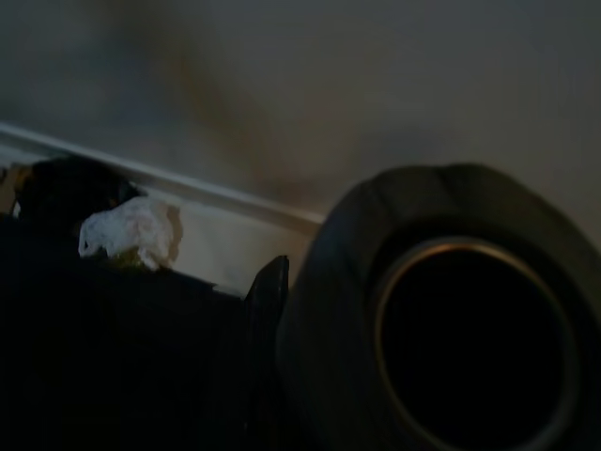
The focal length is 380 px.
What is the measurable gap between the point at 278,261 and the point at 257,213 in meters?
0.548

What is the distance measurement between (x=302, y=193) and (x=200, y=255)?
13.32 inches

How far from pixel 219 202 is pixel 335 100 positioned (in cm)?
34.2

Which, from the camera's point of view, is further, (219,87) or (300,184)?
(300,184)

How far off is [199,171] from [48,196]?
38.9cm

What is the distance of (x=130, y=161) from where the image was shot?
24.16 inches

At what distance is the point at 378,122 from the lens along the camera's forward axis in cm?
37.1

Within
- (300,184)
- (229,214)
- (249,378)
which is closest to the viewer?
(249,378)

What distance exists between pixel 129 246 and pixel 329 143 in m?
0.540

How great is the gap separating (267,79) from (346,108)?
0.267 ft

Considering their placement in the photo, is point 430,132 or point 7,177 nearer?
point 430,132

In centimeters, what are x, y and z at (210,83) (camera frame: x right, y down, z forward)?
(-9.6, -14.6, 39.5)

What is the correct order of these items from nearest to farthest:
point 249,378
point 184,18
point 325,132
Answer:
point 249,378, point 184,18, point 325,132

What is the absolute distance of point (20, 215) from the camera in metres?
0.782

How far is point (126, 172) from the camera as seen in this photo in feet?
2.171

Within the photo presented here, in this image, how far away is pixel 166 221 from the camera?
2.565ft

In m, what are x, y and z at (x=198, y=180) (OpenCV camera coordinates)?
(-0.165, -0.069, 0.604)

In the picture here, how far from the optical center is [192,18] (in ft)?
1.072

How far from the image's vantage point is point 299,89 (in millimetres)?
367

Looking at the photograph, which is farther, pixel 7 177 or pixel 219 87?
pixel 7 177

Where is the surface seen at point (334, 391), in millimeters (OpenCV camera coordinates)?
(9, 49, 113)

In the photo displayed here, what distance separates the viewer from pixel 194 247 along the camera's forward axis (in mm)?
788

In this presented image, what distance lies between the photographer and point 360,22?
28.7 centimetres
